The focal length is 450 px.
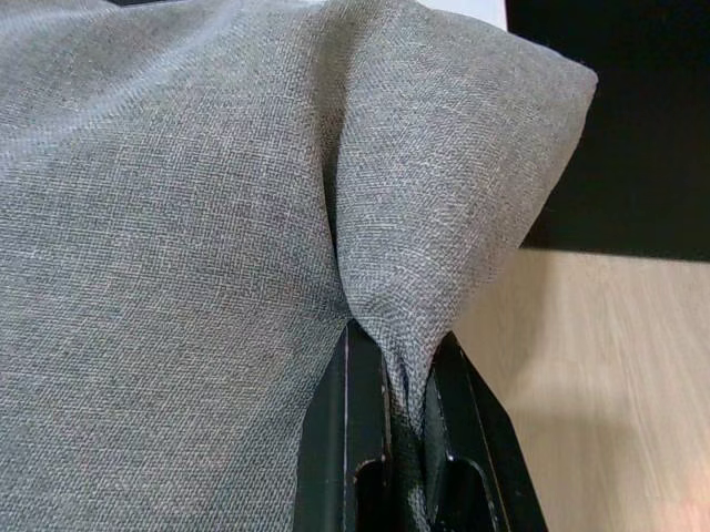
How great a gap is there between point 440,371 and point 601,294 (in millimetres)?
841

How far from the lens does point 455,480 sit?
0.067 metres

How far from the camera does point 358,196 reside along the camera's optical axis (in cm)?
9.8

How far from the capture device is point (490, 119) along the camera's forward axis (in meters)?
0.105

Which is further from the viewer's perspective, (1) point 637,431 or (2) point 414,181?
(1) point 637,431

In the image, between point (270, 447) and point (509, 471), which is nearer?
point (509, 471)

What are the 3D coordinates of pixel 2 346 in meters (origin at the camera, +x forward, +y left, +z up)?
(0.088, 0.069, -0.017)

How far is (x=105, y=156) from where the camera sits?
0.098 metres

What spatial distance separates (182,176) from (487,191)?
0.066 metres

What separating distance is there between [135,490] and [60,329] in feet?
0.115

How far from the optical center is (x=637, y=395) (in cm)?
68.1

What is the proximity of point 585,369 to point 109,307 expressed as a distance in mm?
761

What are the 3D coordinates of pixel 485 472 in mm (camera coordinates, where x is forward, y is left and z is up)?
(64, -19, -30)

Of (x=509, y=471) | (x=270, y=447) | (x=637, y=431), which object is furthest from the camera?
(x=637, y=431)

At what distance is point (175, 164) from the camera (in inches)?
3.91

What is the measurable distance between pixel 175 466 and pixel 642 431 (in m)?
0.749

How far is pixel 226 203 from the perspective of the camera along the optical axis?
10.0 cm

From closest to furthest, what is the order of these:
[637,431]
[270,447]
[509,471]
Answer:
[509,471] < [270,447] < [637,431]

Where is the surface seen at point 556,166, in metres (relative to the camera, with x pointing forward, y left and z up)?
(0.114, -0.051, 0.024)

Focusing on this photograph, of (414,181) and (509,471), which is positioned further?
(414,181)

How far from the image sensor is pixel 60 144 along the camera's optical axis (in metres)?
0.101

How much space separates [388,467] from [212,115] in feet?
0.276

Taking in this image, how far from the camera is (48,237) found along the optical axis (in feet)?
0.311
